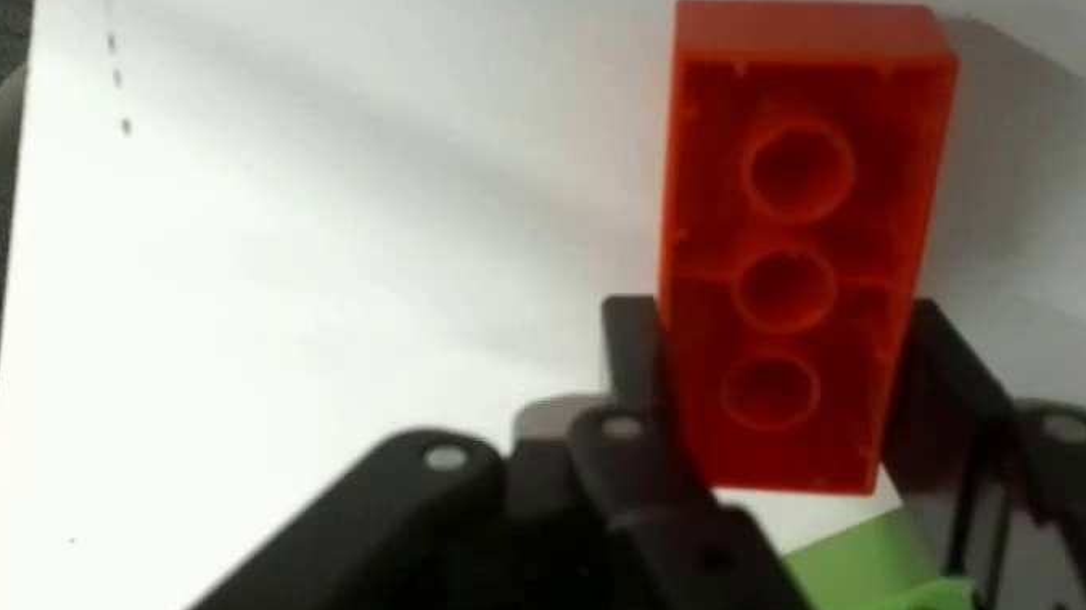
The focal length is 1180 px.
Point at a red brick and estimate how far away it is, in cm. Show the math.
Pixel: (800, 242)
Endpoints: (659, 235), (922, 254)
Apparent size = √((922 - 659)² + (254 - 235)²) = 264 px
Physical size ≈ 3.2 cm
Depth = focal length · physical size / apparent size = 1180 · 3.2 / 264 = 14.3 cm
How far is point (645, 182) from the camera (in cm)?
18.6
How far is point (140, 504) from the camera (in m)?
0.256
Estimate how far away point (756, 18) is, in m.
0.153
